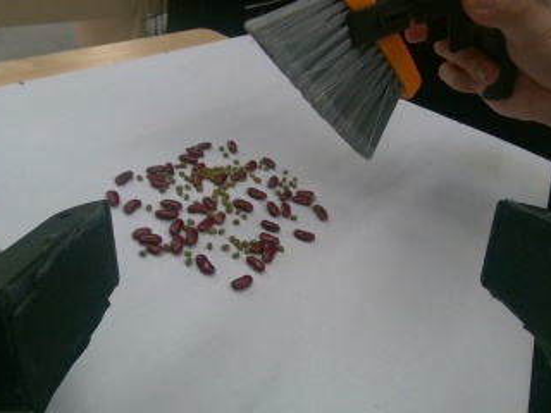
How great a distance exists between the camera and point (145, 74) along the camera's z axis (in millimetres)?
449

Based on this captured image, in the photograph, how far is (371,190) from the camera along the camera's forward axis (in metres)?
0.358

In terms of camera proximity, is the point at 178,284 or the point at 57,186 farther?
the point at 57,186

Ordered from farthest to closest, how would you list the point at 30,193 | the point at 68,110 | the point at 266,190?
the point at 68,110 → the point at 266,190 → the point at 30,193

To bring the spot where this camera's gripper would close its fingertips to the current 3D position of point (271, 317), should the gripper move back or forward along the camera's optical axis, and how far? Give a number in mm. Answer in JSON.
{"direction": "forward", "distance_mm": 116}

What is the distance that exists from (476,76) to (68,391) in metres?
0.335

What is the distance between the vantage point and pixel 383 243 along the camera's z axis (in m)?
0.303

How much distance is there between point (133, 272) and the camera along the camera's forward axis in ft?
0.753

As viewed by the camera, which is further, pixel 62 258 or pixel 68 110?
pixel 68 110

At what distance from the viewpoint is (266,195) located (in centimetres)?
31.0

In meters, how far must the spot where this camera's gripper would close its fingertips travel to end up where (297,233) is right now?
0.174

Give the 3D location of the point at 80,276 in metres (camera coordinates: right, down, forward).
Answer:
(-0.038, 0.014, 0.071)

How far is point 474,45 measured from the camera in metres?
0.279

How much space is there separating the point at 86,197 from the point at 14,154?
8.0 centimetres

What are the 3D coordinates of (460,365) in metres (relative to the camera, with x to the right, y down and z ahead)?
(0.113, 0.097, 0.232)

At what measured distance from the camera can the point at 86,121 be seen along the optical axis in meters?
0.345

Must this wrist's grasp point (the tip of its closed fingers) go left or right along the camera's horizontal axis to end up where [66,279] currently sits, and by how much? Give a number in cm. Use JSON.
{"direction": "left", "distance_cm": 4.4}

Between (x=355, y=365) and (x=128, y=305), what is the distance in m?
0.135

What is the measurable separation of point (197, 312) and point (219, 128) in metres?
0.220

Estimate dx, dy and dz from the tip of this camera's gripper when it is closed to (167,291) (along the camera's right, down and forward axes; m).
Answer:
(-0.071, 0.050, 0.113)

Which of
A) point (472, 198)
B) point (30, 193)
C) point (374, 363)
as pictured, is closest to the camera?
point (374, 363)

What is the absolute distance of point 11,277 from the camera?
0.056 meters

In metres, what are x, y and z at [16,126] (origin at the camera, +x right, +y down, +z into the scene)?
(-0.227, -0.070, 0.315)

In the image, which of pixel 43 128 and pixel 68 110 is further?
pixel 68 110

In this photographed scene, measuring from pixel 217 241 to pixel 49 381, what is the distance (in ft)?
0.664

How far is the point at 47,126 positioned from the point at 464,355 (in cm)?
37.3

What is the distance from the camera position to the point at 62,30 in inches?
59.06
